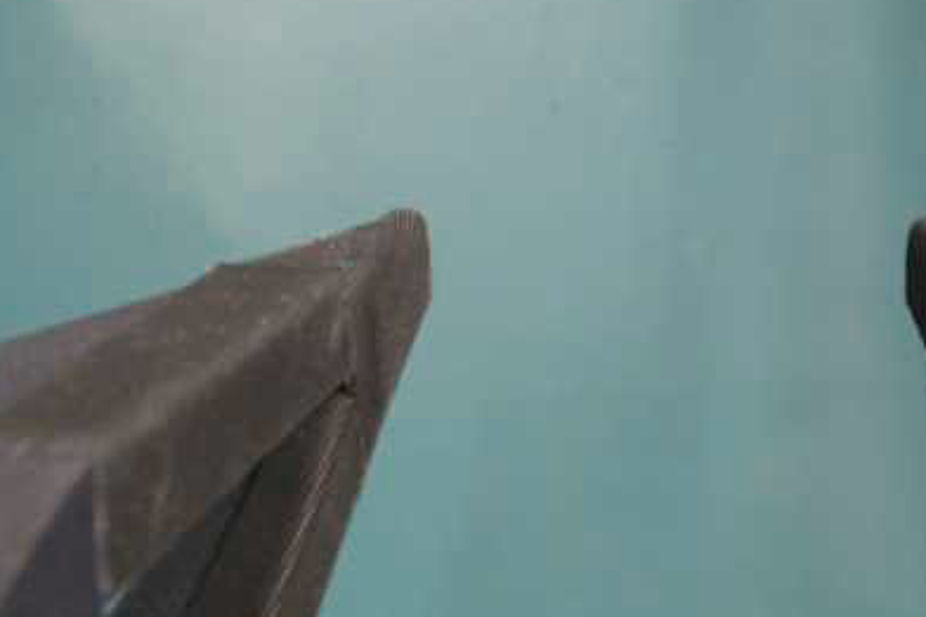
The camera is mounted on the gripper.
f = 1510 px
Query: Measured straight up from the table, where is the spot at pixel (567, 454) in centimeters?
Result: 0.0 cm
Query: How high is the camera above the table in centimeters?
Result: 26.5 cm
